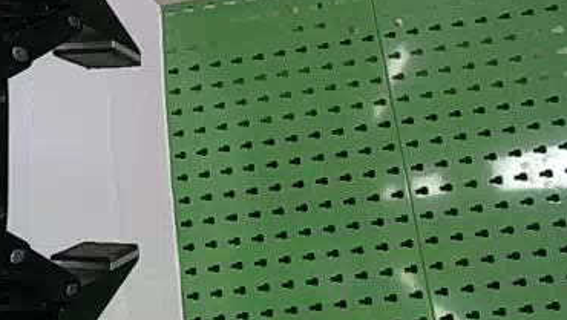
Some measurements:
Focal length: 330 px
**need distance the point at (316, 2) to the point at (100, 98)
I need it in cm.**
I get 51.6 cm.

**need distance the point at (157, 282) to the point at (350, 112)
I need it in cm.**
I get 51.0 cm.

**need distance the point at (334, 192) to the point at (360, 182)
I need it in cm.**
I get 5.8 cm.

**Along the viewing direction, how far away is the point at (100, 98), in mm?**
514 mm from the camera.

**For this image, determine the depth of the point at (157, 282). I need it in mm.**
It's 606 mm away.

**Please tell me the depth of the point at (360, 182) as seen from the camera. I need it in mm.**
I'd estimate 693 mm.

